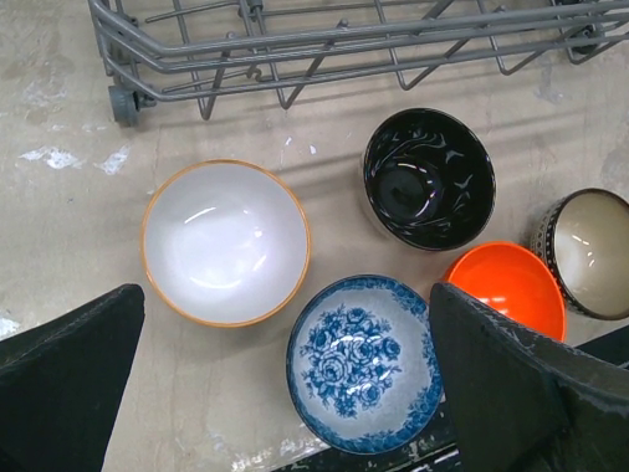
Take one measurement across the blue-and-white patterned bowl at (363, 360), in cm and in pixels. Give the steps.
Real size ≈ 11.7 cm
Edges: (344, 279), (378, 452)
Apparent size = √((378 - 344)² + (452 - 279)²) = 176 px
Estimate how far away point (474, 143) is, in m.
0.39
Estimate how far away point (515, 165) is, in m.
0.47
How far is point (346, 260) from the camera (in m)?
0.40
